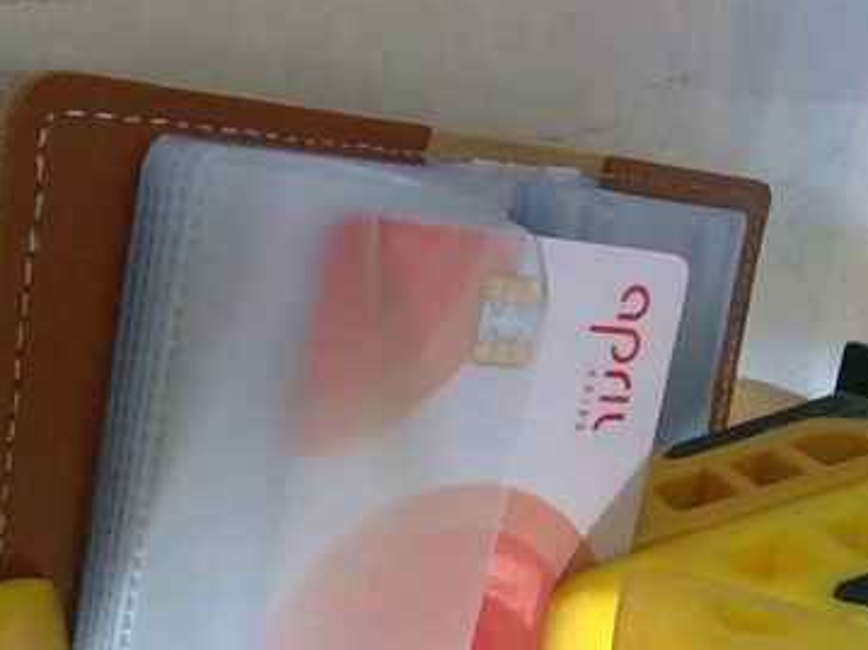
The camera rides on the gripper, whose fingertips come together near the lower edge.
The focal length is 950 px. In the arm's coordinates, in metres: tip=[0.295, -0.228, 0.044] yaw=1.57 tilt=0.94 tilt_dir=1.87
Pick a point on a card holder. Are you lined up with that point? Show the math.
Card holder: pixel (66, 339)
Where the gripper would land if lowered vertically: (264, 594)
Error right in the image ≈ -0.015 m
Error up in the image ≈ 0.029 m
Image right, in the arm's axes = (cos(yaw), sin(yaw)) = (cos(1.57), sin(1.57)) = (0.001, 1.000)
Image up, in the arm's axes = (-sin(yaw), cos(yaw)) = (-1.000, 0.001)
Move = error right × image right + error up × image up = -0.015 × (0.001, 1.000) + 0.029 × (-1.000, 0.001) = (-0.029, -0.015) m
Target = tip + move = (0.295, -0.228) + (-0.029, -0.015) = (0.266, -0.243) m
Distance to move = √((-0.029)² + (-0.015)²) = 0.033 m
Lined up (within 0.02 m)? 0.033 ≥ 0.02, so no
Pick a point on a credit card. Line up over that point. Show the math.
Credit card: pixel (610, 385)
Where the gripper would land if lowered vertically: (264, 594)
Error right in the image ≈ 0.049 m
Error up in the image ≈ 0.013 m
Image right, in the arm's axes = (cos(yaw), sin(yaw)) = (cos(1.57), sin(1.57)) = (0.001, 1.000)
Image up, in the arm's axes = (-sin(yaw), cos(yaw)) = (-1.000, 0.001)
Move = error right × image right + error up × image up = 0.049 × (0.001, 1.000) + 0.013 × (-1.000, 0.001) = (-0.013, 0.049) m
Target = tip + move = (0.295, -0.228) + (-0.013, 0.049) = (0.282, -0.179) m
Distance to move = √((-0.013)² + 0.049²) = 0.051 m
Already lined up (within 0.02 m)? 0.051 ≥ 0.02, so no
